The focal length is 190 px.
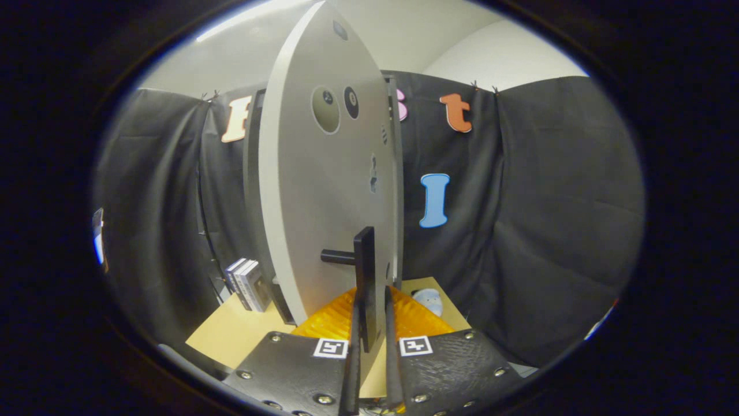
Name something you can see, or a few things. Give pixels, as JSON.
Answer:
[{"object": "orange mat", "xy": [329, 320]}, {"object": "light wooden desk", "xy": [231, 335]}, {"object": "plain white ceiling", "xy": [404, 34]}, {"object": "small grey cabinet door", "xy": [323, 190]}]

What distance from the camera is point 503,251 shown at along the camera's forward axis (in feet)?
2.842

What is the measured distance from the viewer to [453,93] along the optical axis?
0.731 metres

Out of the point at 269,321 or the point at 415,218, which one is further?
the point at 415,218

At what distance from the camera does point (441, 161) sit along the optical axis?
2.805 ft

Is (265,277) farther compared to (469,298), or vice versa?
(469,298)

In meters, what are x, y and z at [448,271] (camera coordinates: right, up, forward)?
(0.446, -0.384, 1.020)

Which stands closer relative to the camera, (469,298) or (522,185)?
(522,185)

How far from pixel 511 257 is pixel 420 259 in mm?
529

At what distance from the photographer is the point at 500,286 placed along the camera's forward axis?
863mm

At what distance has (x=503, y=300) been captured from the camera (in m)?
0.825

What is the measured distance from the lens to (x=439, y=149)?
830 millimetres

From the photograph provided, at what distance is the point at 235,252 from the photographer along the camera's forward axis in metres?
0.814

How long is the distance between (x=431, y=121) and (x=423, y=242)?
2.354ft

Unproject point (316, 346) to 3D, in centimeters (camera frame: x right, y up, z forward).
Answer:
(-2.7, -7.0, 6.4)

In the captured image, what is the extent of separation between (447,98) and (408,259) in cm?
103.0

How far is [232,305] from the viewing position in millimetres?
678

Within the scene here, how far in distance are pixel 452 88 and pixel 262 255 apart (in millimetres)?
1190
